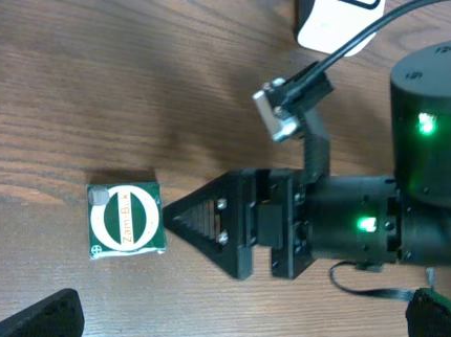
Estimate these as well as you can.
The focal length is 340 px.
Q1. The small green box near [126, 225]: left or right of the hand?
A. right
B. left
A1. B. left

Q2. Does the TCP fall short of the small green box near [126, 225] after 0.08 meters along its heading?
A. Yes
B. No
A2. A. Yes

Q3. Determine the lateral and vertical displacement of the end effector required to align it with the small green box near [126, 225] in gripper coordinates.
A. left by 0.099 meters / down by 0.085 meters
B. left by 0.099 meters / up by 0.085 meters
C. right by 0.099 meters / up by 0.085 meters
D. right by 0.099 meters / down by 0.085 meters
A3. A. left by 0.099 meters / down by 0.085 meters

